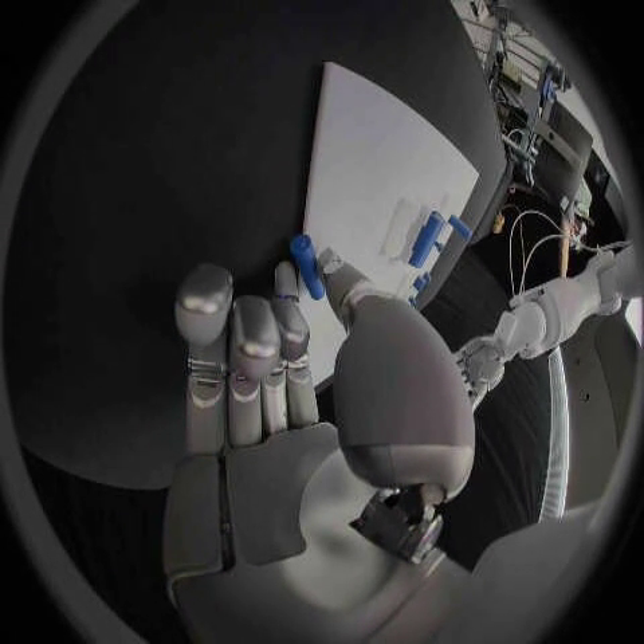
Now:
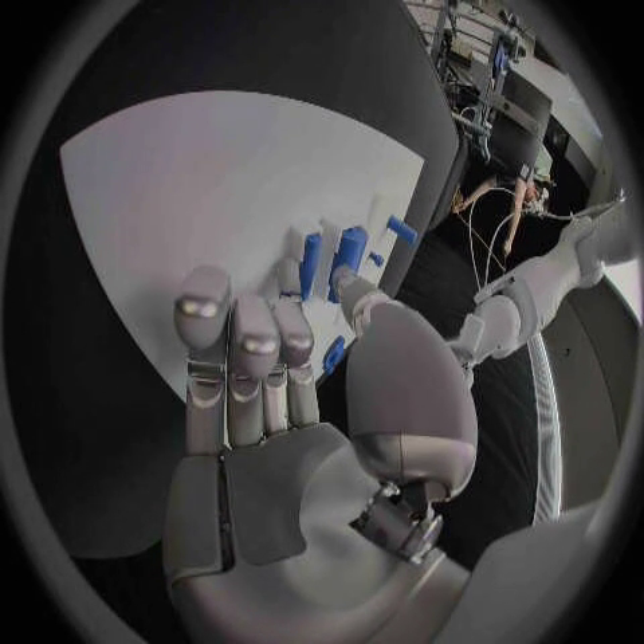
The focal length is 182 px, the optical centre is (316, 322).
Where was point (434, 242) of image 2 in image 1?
[472, 259]
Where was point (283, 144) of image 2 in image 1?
[413, 136]
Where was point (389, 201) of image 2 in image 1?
[453, 199]
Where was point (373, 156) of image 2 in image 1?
[450, 161]
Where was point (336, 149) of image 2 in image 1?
[433, 150]
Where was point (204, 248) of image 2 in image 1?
[363, 179]
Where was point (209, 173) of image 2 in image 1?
[381, 134]
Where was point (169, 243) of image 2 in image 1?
[350, 162]
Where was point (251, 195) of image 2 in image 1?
[392, 159]
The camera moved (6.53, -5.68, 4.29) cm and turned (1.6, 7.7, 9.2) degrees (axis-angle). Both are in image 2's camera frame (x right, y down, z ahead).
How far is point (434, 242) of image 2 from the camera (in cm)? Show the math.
In image 1: (472, 259)
Lens distortion: too large to triangulate
Depth: about 213.0 cm
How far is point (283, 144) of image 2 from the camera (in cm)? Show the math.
In image 1: (413, 136)
Lens distortion: too large to triangulate
Depth: about 8.4 cm
